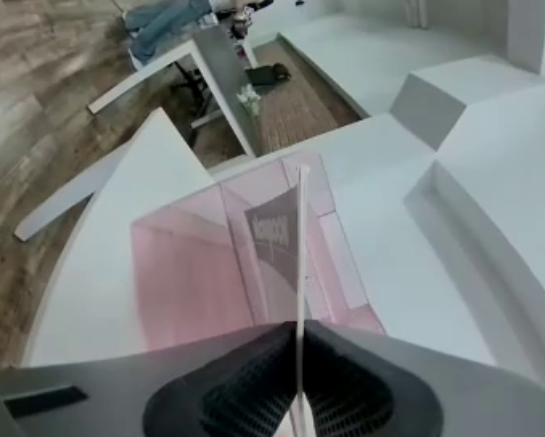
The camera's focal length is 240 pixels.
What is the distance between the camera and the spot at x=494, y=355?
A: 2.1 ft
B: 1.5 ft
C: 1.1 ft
B: 1.5 ft
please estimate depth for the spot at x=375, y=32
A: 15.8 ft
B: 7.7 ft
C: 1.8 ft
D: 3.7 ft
B: 7.7 ft
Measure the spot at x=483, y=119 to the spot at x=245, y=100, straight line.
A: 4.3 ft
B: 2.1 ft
A: 4.3 ft
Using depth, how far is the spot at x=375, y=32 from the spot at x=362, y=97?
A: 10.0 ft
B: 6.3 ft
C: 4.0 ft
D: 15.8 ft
B: 6.3 ft
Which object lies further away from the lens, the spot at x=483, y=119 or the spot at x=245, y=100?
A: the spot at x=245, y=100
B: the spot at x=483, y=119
A: the spot at x=245, y=100
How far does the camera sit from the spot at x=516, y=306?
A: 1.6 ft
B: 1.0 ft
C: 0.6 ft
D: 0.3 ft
A: 1.6 ft
